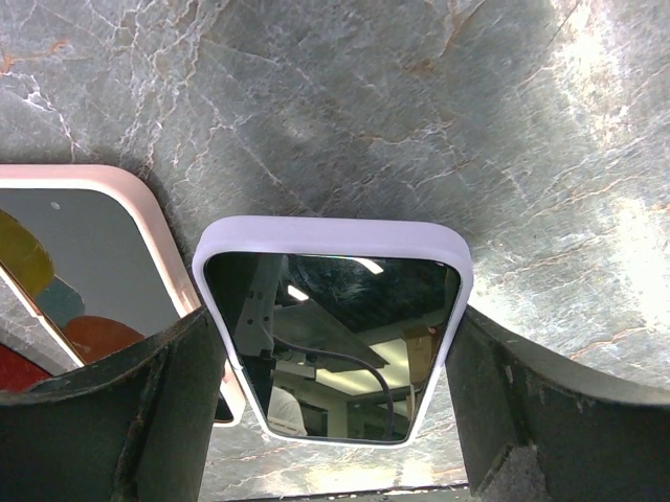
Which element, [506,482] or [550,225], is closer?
[506,482]

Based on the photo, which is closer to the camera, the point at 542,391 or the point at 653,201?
the point at 542,391

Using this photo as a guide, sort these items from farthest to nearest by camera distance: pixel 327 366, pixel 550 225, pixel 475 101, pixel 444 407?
pixel 444 407
pixel 327 366
pixel 550 225
pixel 475 101

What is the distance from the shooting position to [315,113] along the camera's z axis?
11.0 cm

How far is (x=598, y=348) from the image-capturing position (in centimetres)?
15.4

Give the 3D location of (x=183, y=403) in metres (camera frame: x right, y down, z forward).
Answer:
(-0.039, 0.037, 0.101)

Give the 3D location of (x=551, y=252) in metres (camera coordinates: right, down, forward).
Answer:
(0.066, 0.000, 0.128)

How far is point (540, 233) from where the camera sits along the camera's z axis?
4.90 inches

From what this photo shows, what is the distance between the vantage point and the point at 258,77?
0.106m

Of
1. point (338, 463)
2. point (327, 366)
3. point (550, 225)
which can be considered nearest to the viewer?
point (550, 225)

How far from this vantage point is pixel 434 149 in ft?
0.366

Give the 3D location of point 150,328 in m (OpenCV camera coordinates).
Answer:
(-0.079, 0.031, 0.169)

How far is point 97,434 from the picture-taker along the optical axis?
0.066 meters

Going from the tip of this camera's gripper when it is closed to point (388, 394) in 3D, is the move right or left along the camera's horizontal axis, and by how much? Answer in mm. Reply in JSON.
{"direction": "right", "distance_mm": 19}

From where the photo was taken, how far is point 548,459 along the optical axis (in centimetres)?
7.0

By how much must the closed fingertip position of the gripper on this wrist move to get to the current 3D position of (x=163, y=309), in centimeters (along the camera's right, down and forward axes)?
(-6.7, 0.3, 0.8)

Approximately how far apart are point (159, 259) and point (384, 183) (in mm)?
80

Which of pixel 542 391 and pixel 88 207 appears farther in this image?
pixel 88 207

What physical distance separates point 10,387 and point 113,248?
0.139 meters

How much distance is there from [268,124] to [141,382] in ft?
0.238

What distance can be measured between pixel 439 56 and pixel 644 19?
0.042 m

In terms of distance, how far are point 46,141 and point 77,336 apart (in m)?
0.093

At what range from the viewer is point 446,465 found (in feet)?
0.778

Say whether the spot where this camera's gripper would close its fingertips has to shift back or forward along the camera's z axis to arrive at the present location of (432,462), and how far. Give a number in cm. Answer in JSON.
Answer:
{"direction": "forward", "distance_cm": 8.8}

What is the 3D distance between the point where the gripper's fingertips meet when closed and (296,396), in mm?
42

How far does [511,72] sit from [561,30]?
0.49 inches

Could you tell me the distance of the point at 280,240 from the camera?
0.102 meters
